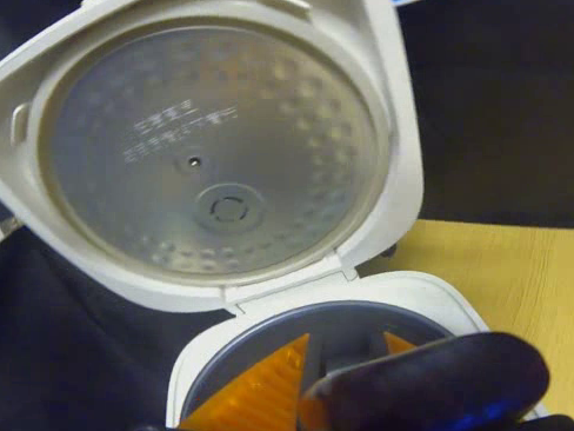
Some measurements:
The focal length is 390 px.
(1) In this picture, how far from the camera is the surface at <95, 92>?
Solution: Maybe 14.9 cm.
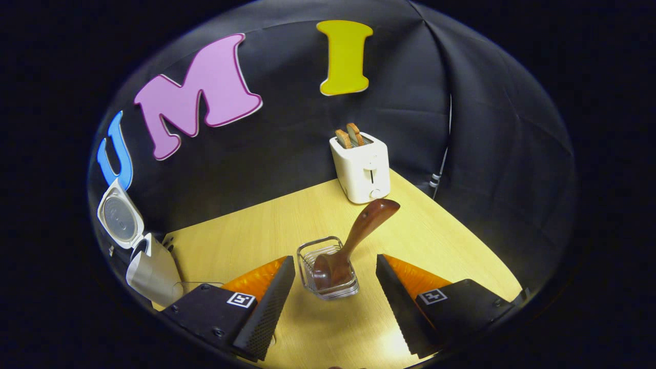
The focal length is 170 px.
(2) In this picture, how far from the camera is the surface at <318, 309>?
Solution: Maybe 22.4 cm.
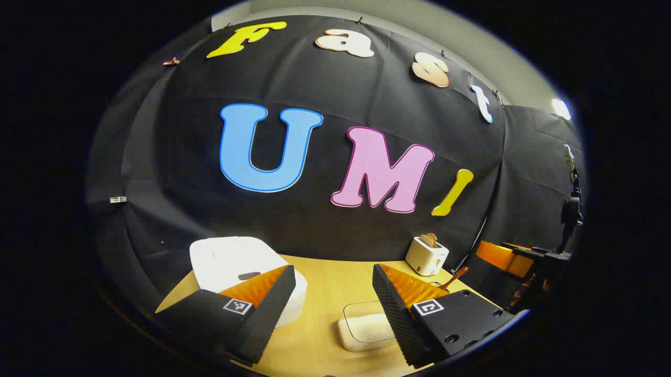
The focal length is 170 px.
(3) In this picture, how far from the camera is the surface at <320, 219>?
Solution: Maybe 59.0 cm.
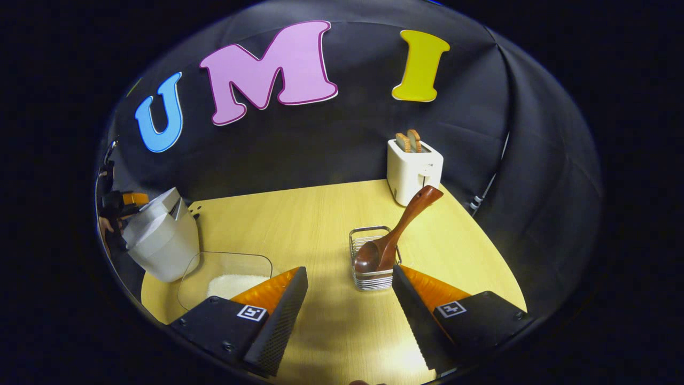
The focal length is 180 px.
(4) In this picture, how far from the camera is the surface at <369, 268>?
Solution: Maybe 25.1 cm.
